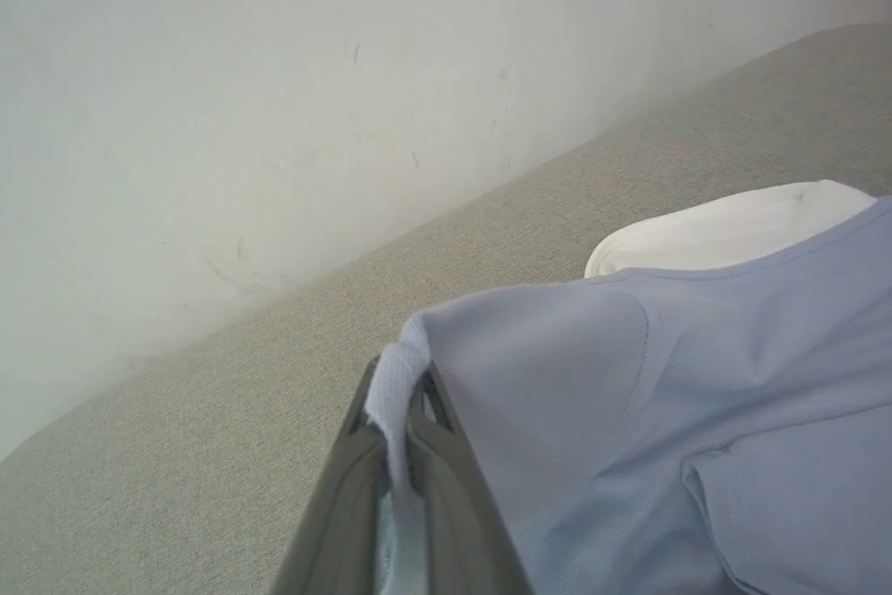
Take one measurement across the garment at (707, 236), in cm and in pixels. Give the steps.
Physical size ~ 18.6 cm
Opposite edges: (585, 271), (864, 193)
Apparent size = sqrt((864 - 585)**2 + (271 - 193)**2) = 290 px
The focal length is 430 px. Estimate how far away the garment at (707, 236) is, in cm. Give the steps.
Depth = focal length * physical size / apparent size = 430 * 18.6 / 290 = 27.6 cm
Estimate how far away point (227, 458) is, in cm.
27.9
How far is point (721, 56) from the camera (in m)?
0.59
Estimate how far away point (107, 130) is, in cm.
36.7
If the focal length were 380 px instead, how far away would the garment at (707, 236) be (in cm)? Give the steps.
Depth = focal length * physical size / apparent size = 380 * 18.6 / 290 = 24.4 cm
